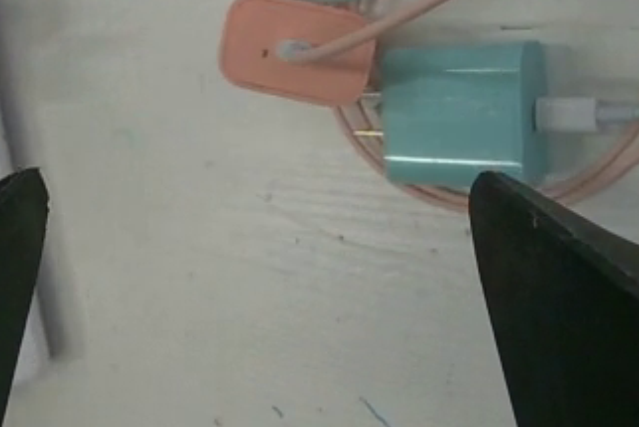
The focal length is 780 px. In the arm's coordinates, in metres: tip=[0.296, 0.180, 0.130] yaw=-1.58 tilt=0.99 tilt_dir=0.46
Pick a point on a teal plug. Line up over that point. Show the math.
Teal plug: pixel (457, 104)
Where the gripper would land: (444, 149)
Error right in the picture: about 0.004 m
Error up in the picture: about 0.014 m
Picture right, in the arm's axes = (cos(yaw), sin(yaw)) = (cos(-1.58), sin(-1.58)) = (-0.009, -1.000)
Picture up, in the arm's axes = (-sin(yaw), cos(yaw)) = (1.000, -0.009)
Move = error right * picture right + error up * picture up = 0.004 * (-0.009, -1.000) + 0.014 * (1.000, -0.009) = (0.014, -0.004) m
Goal = tip + move = (0.296, 0.180) + (0.014, -0.004) = (0.310, 0.176) m
Distance to move = sqrt(0.014^2 + (-0.004)^2) = 0.015 m
Lined up before the move (within 0.02 m)? 0.015 < 0.02, so yes
